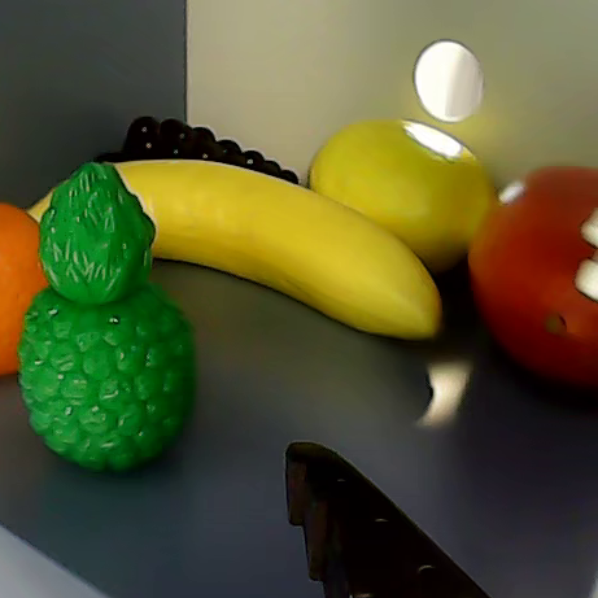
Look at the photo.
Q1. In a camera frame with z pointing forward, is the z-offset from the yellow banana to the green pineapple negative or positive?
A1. Negative.

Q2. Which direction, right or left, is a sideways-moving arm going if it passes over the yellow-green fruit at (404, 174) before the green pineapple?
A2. Left.

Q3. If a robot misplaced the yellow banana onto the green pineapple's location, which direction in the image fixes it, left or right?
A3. Right.

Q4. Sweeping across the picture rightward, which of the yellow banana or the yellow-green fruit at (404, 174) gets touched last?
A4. The yellow-green fruit.

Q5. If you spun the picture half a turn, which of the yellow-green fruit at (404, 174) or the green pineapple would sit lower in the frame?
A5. The yellow-green fruit.

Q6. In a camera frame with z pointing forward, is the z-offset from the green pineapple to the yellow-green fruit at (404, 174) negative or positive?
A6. Positive.

